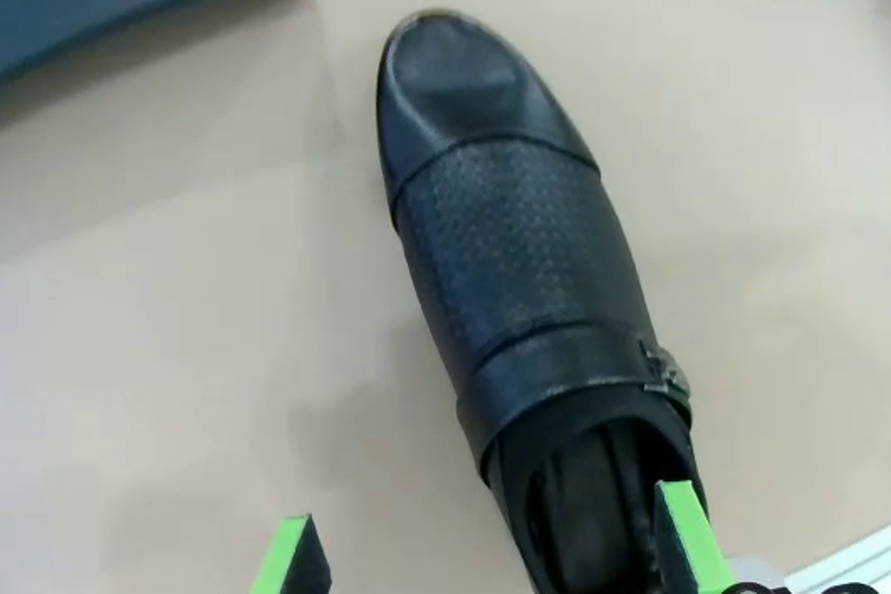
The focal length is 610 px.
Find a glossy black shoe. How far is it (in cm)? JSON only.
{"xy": [573, 410], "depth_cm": 17.5}
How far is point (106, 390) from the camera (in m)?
0.249
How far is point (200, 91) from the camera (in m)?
0.235
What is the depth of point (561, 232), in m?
0.209
